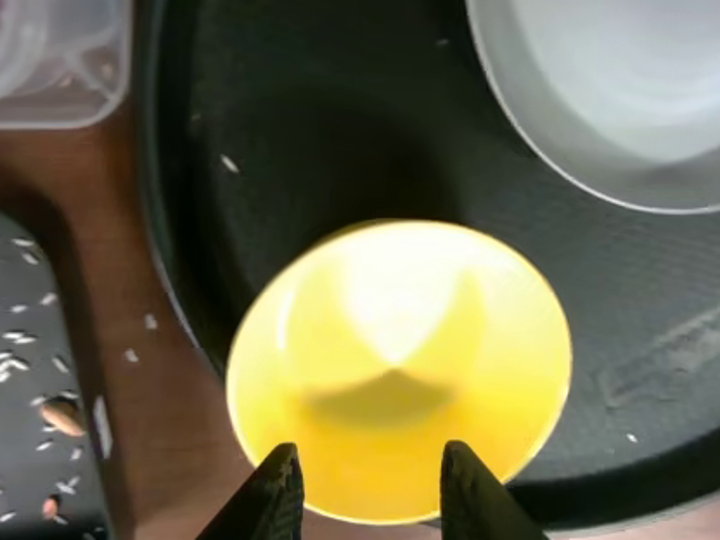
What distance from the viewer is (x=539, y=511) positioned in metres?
0.28

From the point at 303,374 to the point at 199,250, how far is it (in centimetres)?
6.5

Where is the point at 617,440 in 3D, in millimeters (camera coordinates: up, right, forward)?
(-85, 129, 275)

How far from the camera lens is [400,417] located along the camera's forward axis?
0.24 metres

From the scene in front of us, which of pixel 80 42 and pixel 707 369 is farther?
pixel 707 369

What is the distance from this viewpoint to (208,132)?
0.20 m

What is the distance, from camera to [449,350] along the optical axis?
23.7 cm

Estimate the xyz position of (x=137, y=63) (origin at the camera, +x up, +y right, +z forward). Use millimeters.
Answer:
(67, -72, 183)

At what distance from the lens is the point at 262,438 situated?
204 mm

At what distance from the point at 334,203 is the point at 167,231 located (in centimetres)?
6.3

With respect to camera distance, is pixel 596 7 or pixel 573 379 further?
pixel 573 379

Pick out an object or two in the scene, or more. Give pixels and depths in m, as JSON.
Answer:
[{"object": "yellow bowl", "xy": [398, 367], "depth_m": 0.241}]

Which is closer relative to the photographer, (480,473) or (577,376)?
(480,473)

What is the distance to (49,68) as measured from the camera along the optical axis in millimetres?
186

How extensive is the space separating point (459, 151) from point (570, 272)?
74mm

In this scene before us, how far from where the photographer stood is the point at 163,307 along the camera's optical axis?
228mm

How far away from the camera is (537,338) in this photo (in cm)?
20.7

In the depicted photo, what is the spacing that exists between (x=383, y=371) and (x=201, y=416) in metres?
0.08
